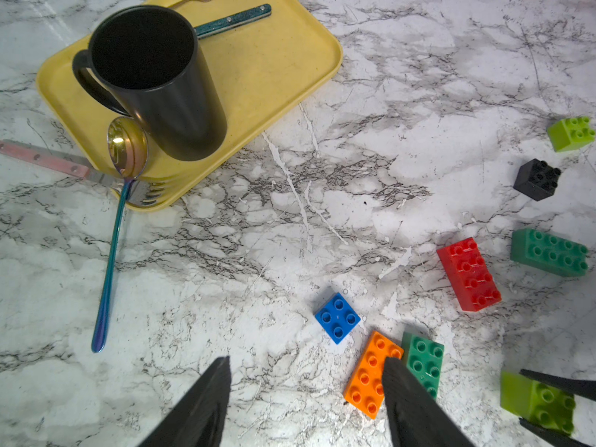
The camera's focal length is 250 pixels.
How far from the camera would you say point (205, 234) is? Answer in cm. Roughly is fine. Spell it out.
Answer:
Twenty-six centimetres.
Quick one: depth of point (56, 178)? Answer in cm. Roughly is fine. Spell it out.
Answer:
Twenty-six centimetres.
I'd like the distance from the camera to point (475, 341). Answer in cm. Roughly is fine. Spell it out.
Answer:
Twenty-four centimetres.
